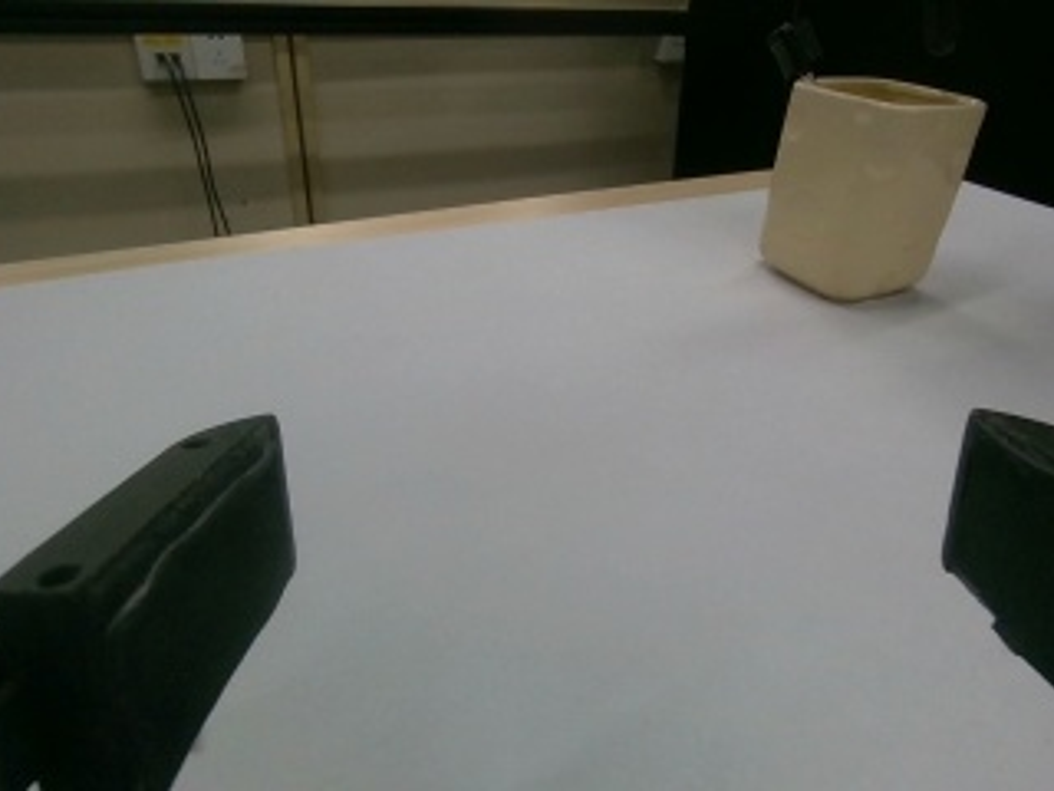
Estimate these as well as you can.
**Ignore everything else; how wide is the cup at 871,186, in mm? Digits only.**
97

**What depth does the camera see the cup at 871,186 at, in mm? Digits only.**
370

